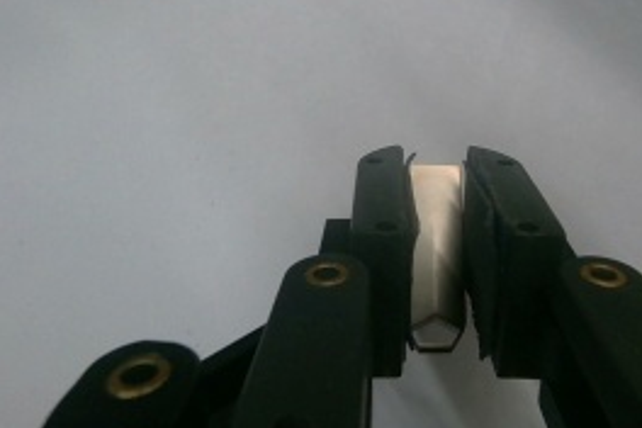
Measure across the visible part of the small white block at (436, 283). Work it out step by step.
Real size ≈ 3.5 cm
Endpoints: (436, 166), (436, 351)
Size in pixels = 351 - 166 = 185 px
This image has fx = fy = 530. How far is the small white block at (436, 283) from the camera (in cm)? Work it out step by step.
Distance from the camera = focal length × real size / size in pixels = 530 × 3.5 / 185 = 10.0 cm
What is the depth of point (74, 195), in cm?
13.1
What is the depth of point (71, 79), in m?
0.149
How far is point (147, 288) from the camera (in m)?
0.118
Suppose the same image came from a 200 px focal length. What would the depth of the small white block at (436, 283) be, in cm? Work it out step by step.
Distance from the camera = focal length × real size / size in pixels = 200 × 3.5 / 185 = 3.8 cm
